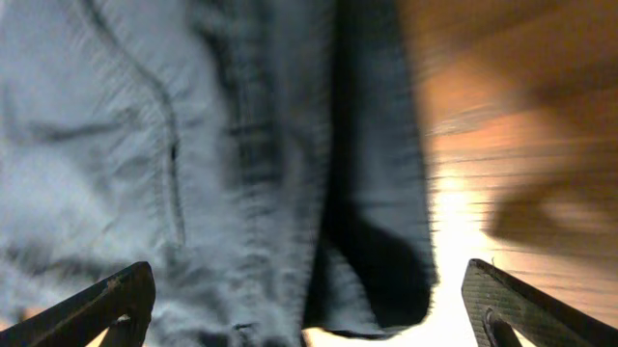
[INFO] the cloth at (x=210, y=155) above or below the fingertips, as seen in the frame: above
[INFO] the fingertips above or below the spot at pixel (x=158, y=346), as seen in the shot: above
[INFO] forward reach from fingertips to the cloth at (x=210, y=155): 6.8 cm
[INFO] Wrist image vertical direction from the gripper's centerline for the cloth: up
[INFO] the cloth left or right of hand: left
